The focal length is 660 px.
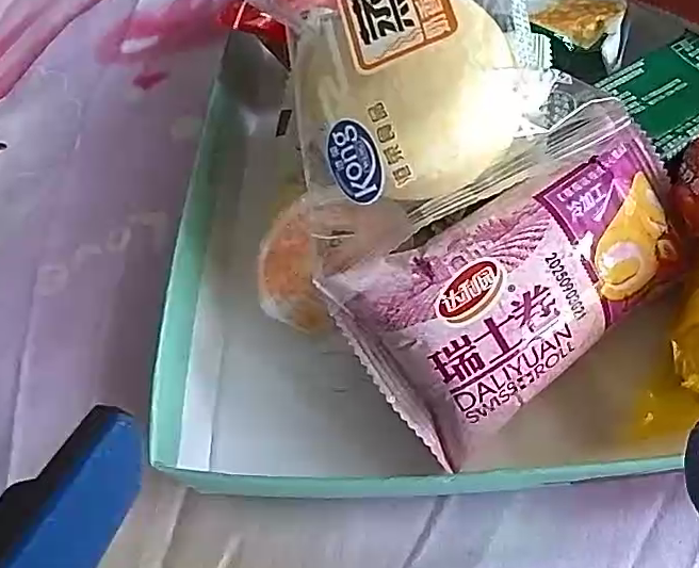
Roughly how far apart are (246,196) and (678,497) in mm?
176

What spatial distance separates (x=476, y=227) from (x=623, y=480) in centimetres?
8.2

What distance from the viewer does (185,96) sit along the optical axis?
274 millimetres

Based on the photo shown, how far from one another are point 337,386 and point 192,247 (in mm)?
64

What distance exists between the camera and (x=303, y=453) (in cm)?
18.9

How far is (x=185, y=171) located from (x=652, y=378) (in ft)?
0.607

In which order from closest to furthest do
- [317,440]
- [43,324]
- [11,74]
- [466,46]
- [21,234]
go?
1. [466,46]
2. [317,440]
3. [43,324]
4. [21,234]
5. [11,74]

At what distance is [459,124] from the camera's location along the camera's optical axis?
0.479 feet

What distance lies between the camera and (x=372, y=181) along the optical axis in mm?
150

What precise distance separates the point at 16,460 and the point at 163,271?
0.088 m

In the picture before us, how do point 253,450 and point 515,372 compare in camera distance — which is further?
point 253,450

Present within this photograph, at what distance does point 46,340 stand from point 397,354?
5.44 inches

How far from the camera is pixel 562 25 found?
0.218 meters

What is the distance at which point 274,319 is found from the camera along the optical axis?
8.34 inches

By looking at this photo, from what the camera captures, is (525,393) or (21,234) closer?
(525,393)

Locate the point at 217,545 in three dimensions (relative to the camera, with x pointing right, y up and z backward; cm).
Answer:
(-3.9, -7.7, -17.9)

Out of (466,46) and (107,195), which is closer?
(466,46)

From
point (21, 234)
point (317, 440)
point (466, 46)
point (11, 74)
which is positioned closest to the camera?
point (466, 46)

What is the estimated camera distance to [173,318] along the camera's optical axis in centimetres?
18.9

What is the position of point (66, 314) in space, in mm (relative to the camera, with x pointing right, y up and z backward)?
(-106, -13, -229)

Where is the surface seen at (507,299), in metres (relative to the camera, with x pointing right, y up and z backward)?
(0.039, -0.004, -0.158)

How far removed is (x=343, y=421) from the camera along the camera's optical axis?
192 millimetres

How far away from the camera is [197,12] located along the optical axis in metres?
0.303
